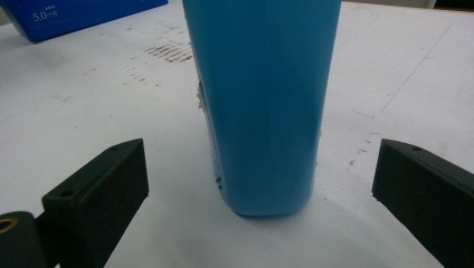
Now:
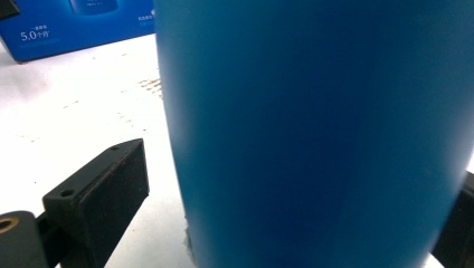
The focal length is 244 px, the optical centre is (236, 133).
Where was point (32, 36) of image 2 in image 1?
[43, 16]
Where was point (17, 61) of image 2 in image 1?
[32, 42]
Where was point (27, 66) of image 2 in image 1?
[43, 45]
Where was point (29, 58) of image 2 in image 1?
[43, 38]
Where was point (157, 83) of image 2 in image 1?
[162, 49]
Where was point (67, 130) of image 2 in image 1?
[92, 90]
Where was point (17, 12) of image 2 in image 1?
out of view
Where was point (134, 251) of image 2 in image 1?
[160, 162]
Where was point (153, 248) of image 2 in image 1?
[174, 159]
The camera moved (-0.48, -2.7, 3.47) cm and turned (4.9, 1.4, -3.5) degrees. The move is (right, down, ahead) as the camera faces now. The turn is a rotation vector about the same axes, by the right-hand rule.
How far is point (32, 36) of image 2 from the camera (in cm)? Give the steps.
Same point in image 1: (43, 16)
Lens distortion: small
With the camera's turn undone = (43, 16) rotated by (-4.9, -1.4, 3.5) degrees = (48, 27)
Disparity in x = 48 − 32 = 16 px
Pixels from centre = 48 − 236 = -188 px
Depth = (focal length × move right − pixels from centre × move ahead) / disparity = (244 × (-0.48) − (-188) × 3.47) / 16 = (-117.12 − (-652.36)) / 16 = 535.24 / 16 = 33.5 cm
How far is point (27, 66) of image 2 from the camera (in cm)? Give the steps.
Same point in image 1: (43, 45)
Lens distortion: small
With the camera's turn undone = (43, 45) rotated by (-4.9, -1.4, 3.5) degrees = (44, 55)
Disparity in x = 44 − 27 = 17 px
Pixels from centre = 44 − 236 = -192 px
Depth = (focal length × move right − pixels from centre × move ahead) / disparity = (244 × (-0.48) − (-192) × 3.47) / 17 = (-117.12 − (-666.24)) / 17 = 549.12 / 17 = 32.3 cm
